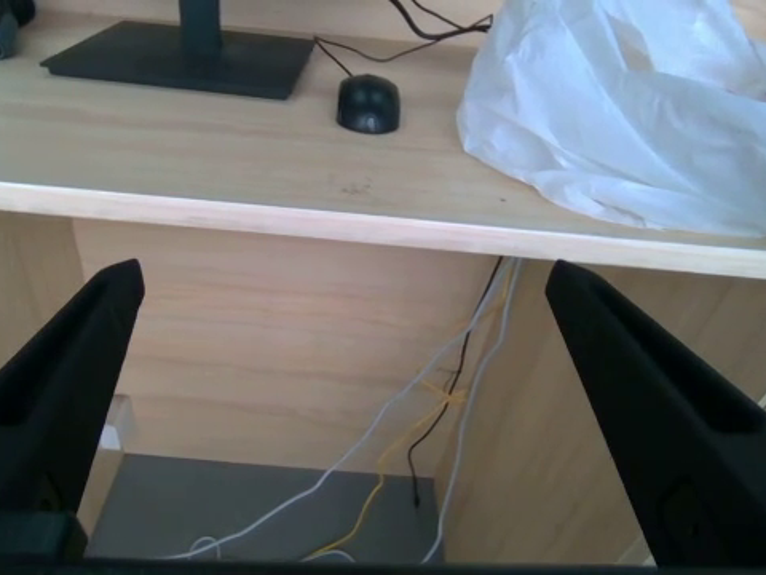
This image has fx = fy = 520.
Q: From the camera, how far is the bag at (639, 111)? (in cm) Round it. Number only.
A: 28
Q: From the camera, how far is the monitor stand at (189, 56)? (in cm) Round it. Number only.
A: 49
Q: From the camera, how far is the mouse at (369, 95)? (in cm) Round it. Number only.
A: 40
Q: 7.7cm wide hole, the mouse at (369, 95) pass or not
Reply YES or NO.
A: YES
